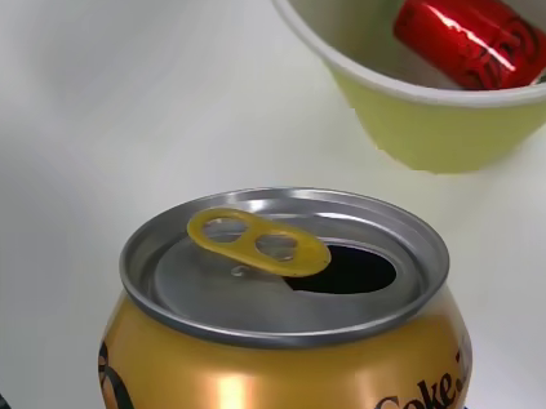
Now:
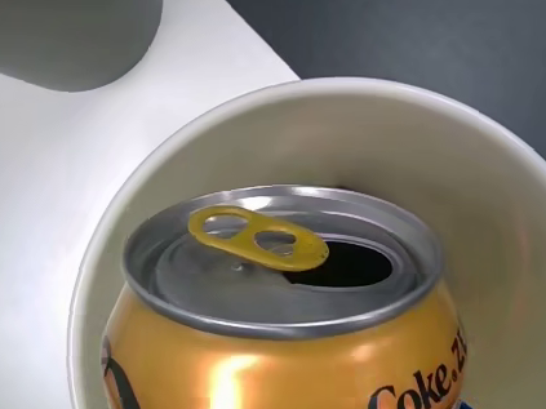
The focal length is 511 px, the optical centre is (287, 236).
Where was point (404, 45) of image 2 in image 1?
hidden
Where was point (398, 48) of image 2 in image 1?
hidden
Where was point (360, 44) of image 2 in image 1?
hidden
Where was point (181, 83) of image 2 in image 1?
out of view
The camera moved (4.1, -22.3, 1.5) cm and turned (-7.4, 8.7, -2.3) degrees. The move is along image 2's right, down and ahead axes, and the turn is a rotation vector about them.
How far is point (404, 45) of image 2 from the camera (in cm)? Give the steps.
Same point in image 1: hidden, so can't triangulate
Depth ≈ 106.1 cm
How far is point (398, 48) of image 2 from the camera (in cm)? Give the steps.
Same point in image 1: hidden, so can't triangulate
Depth ≈ 106.2 cm
